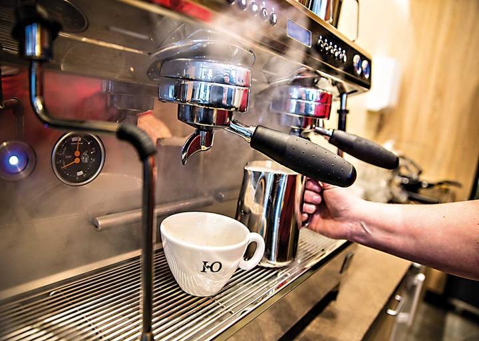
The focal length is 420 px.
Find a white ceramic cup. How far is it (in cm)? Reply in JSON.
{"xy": [207, 250], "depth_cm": 38.5}
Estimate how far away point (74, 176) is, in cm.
43.6
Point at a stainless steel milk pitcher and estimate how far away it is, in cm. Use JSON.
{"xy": [272, 209], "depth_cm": 48.4}
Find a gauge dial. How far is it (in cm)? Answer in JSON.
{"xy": [78, 158], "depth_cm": 43.5}
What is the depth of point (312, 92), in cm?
50.0
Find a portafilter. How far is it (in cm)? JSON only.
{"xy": [224, 94], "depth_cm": 36.3}
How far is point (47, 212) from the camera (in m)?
0.424
